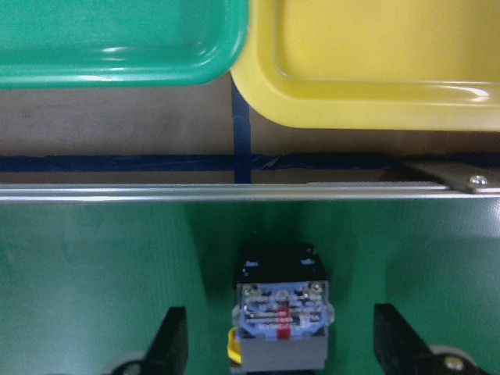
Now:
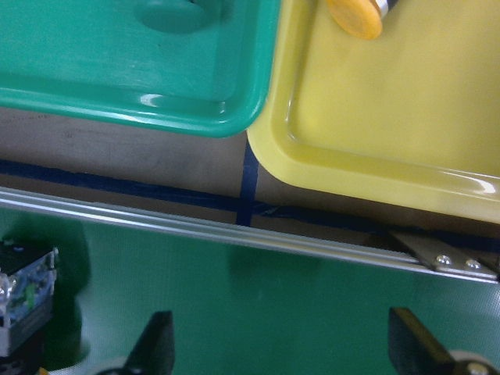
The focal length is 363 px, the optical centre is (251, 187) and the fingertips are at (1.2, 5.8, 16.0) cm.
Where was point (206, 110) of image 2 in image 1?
[180, 55]
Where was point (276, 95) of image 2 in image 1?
[259, 23]
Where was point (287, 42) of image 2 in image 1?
out of view
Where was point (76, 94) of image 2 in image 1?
[22, 62]
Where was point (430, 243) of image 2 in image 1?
[454, 166]
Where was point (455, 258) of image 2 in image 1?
[489, 177]
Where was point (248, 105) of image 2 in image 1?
[228, 38]
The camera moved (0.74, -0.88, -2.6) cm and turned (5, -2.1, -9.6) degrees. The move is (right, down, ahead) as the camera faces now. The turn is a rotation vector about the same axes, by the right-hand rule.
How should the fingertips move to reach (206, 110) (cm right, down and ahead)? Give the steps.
In image 1: (180, 55)
Lens distortion: small
Corrected for the turn = (180, 55) rotated by (-5, 2.1, 9.6) degrees = (215, 82)
Shift in y = 82 - 110 = -28 px
Pixels from centre = 82 - 187 = -105 px
Depth = (focal length × move down - pixels from centre × move ahead) / shift = (363 × (-0.88) - (-105) × (-2.6)) / (-28) = (-319.44 - 273) / (-28) = -592.44 / (-28) = 21.2 cm
Right of the camera = (x - centre x) × depth / focal length = (206 - 251) × 21.2 / 363 = -2.6 cm
Down from the camera = (y - centre y) × depth / focal length = (110 - 187) × 21.2 / 363 = -4.5 cm
Offset = (right, down, depth) - fingertips = (-2.6, -4.5, 21.2) - (1.2, 5.8, 16.0) = (-3.8, -10.3, 5.2) cm
Between the fingers? no
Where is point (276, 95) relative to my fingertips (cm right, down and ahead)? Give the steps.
In image 1: (259, 23)
Lens distortion: small
Corrected for the turn = (259, 23) rotated by (-5, 2.1, 9.6) degrees = (296, 64)
Shift in y = 64 - 95 = -31 px
Pixels from centre = 64 - 187 = -123 px
Depth = (focal length × move down - pixels from centre × move ahead) / shift = (363 × (-0.88) - (-123) × (-2.6)) / (-31) = (-319.44 - 319.8) / (-31) = -639.24 / (-31) = 20.6 cm
Right of the camera = (x - centre x) × depth / focal length = (276 - 251) × 20.6 / 363 = 1.4 cm
Down from the camera = (y - centre y) × depth / focal length = (95 - 187) × 20.6 / 363 = -5.2 cm
Offset = (right, down, depth) - fingertips = (1.4, -5.2, 20.6) - (1.2, 5.8, 16.0) = (0.2, -11.0, 4.6) cm
Between the fingers? no
